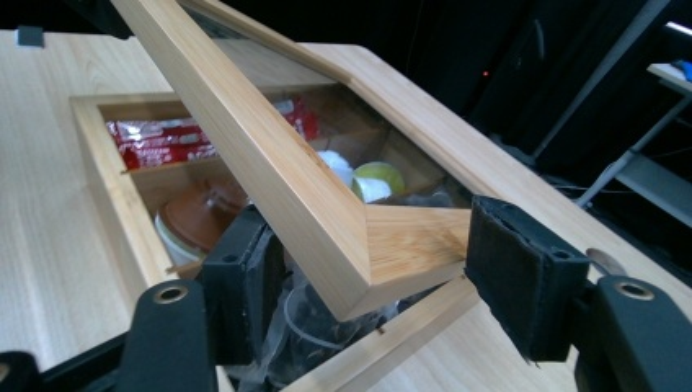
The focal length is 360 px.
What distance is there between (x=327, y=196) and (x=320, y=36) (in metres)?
1.579

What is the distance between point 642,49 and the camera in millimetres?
1597

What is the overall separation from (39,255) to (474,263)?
0.254 metres

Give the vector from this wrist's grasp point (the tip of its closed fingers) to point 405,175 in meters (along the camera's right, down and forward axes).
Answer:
(0.043, -0.024, 0.193)

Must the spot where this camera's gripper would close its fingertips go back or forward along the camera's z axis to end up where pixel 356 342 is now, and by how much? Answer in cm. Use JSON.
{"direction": "forward", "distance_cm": 4.3}

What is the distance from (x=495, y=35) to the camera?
58.28 inches

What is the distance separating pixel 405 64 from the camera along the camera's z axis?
164.1cm

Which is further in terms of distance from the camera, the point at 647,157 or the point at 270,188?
the point at 647,157

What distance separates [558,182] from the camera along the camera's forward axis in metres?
2.006

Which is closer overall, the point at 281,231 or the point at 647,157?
the point at 281,231

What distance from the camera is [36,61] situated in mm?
356

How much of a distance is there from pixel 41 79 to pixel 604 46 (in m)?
2.197

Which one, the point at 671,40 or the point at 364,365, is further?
the point at 671,40

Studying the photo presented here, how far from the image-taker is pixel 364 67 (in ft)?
2.022

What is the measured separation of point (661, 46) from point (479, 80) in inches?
30.68

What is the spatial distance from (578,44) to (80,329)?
222.4cm

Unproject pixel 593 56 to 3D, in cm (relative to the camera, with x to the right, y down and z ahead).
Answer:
(125.3, -70.5, 177.9)

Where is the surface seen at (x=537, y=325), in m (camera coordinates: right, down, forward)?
(0.038, 0.026, 0.069)

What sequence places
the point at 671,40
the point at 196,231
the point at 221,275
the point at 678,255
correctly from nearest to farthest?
the point at 221,275 < the point at 196,231 < the point at 671,40 < the point at 678,255

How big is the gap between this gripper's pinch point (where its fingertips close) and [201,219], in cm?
11.8

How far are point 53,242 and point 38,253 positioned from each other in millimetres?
10

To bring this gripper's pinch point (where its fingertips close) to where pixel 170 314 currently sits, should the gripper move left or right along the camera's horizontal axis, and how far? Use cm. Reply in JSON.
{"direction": "left", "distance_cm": 3.7}

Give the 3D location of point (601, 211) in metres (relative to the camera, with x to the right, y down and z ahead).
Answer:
(1.393, 0.085, 1.916)

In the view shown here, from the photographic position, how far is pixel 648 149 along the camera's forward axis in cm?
164.1

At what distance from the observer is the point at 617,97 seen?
1741mm

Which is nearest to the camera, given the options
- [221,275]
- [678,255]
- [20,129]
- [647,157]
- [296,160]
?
[221,275]

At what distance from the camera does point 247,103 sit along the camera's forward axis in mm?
102
